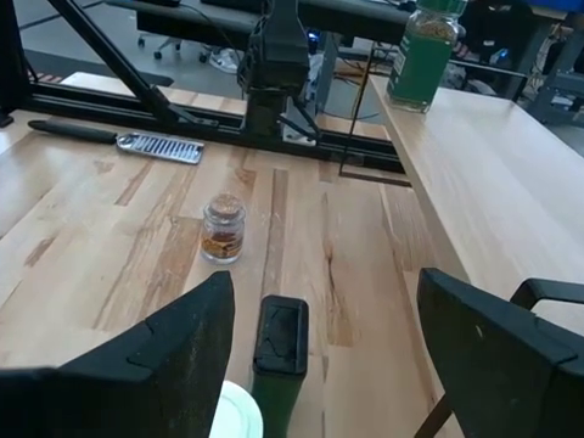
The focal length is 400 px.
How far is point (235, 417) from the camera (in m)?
0.166
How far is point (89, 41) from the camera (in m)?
0.520
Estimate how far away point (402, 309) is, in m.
0.387
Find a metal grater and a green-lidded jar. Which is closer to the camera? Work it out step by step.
Metal grater: at (167, 147), depth: about 55.6 cm
Green-lidded jar: at (430, 38), depth: about 36.4 cm
Depths: 36.4 < 55.6
Answer: green-lidded jar
